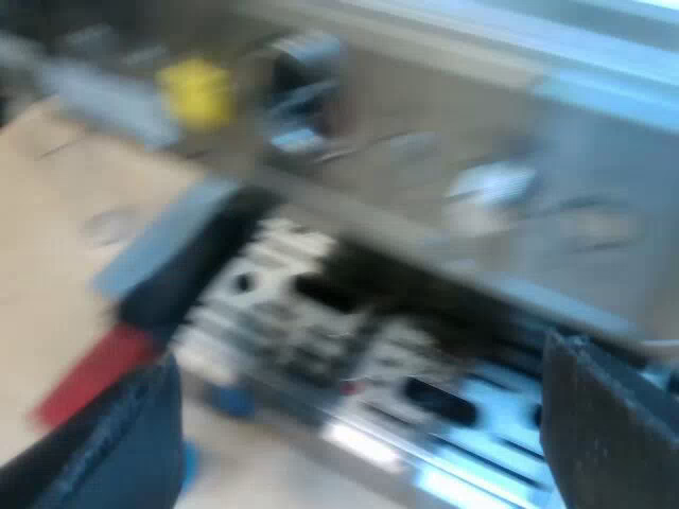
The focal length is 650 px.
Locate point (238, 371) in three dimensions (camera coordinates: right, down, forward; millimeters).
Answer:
(-72, 69, 424)

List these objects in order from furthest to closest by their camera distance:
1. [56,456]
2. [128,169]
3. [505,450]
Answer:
[128,169], [505,450], [56,456]

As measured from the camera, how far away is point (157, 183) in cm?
64.1

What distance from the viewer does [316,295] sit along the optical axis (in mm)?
458

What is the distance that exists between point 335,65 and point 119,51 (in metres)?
0.10

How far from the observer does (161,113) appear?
265mm

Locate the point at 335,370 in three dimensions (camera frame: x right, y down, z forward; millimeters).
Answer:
(-9, 67, 418)

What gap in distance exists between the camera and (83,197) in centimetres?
63.8

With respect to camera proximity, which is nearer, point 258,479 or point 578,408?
point 578,408

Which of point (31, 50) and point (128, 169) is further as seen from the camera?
point (128, 169)

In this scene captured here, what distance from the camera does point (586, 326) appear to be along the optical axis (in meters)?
0.24

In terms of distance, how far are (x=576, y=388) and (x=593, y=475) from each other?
0.040ft

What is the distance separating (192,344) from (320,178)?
23.5 centimetres

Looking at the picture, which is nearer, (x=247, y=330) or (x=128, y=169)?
(x=247, y=330)

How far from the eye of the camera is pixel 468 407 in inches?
15.35

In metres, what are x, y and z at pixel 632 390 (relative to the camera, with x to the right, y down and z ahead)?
(0.037, 0.016, 0.086)

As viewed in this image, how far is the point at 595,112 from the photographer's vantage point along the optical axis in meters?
0.18

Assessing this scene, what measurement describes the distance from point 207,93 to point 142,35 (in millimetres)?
31

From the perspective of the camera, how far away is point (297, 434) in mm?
403

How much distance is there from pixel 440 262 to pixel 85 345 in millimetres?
374

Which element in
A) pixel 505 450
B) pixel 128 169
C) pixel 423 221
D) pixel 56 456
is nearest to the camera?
pixel 56 456

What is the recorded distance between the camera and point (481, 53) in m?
0.18
